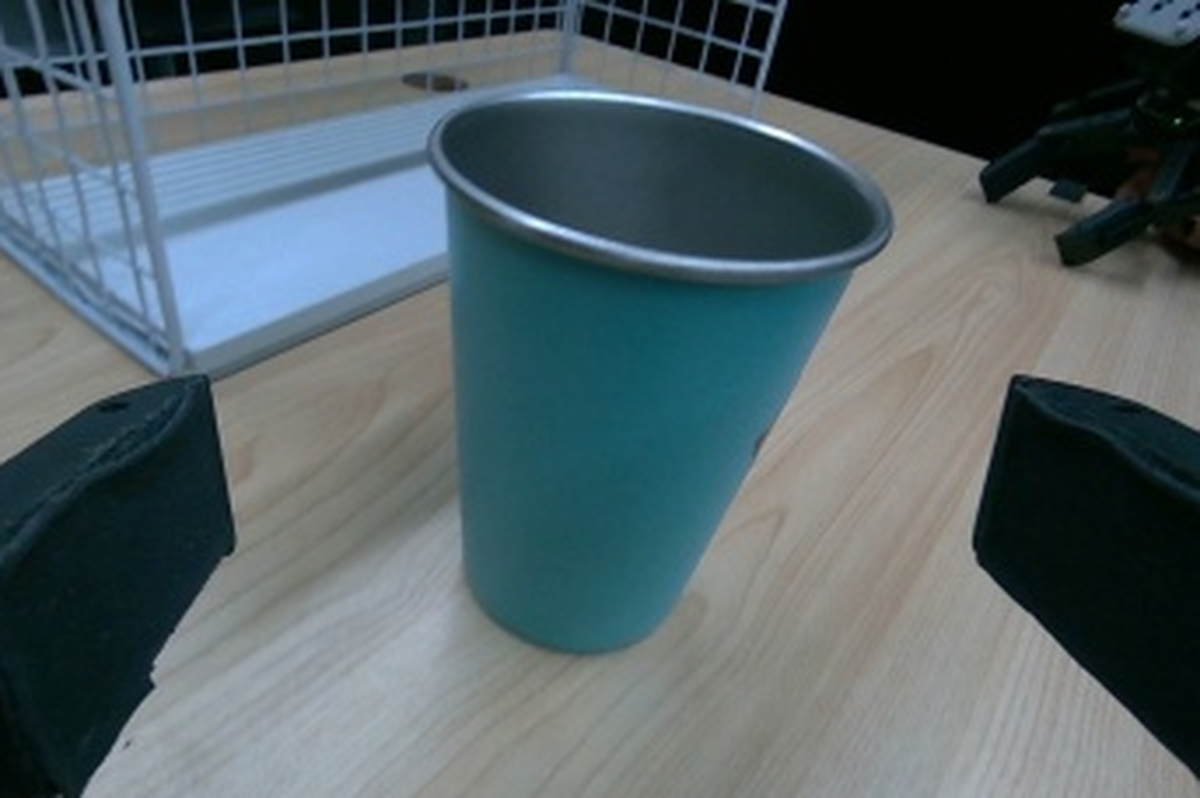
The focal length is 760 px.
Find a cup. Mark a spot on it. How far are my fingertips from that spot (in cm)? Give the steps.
Where the fingertips would meet: at (617, 434), depth ~ 11.2 cm
Cup: at (648, 390), depth ~ 13.2 cm
Ahead = object depth - fingertip depth = 13.2 - 11.2 = 2.0 cm
Right of the fingertips ~ 0.7 cm
Down from the fingertips ~ -0.7 cm
Total distance = sqrt(ahead**2 + right**2 + down**2) = sqrt(2.0**2 + 0.7**2 + (-0.7)**2) = 2.2 cm
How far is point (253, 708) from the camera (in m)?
0.17
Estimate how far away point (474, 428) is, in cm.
16.0
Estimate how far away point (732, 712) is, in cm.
18.0
